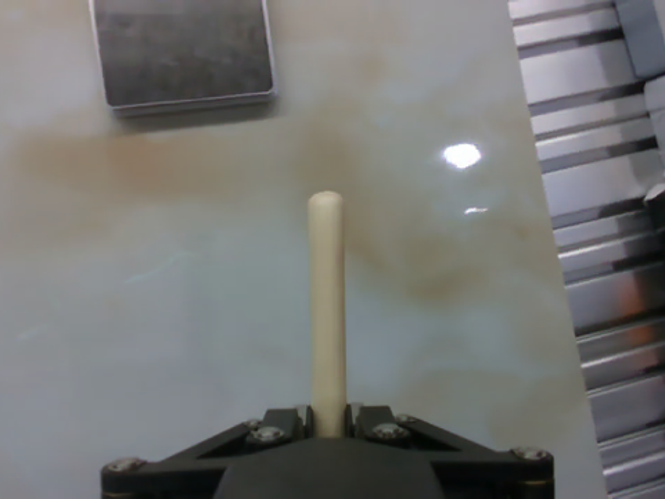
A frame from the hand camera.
distance camera the point at 524,115
(in inches) Roughly is fine. Just the number.
17
distance camera the point at 205,43
(in inches) Roughly is fine. Just the number.
15
distance camera the point at 31,150
(in inches) Roughly is fine. Just the number.
15
distance camera the point at 135,136
(in inches) Roughly is fine. Just the number.
15
distance camera the point at 31,323
(in inches) Roughly is fine. Just the number.
15
distance camera the point at 459,88
(in inches) Roughly is fine. Just the number.
16
How far apart, point to point, are the point at 459,88 and the point at 135,136? (in inches) Roughly is fine. Just the number.
8
Are the camera and the point at 480,74 separated by more than 10 inches?
Yes.
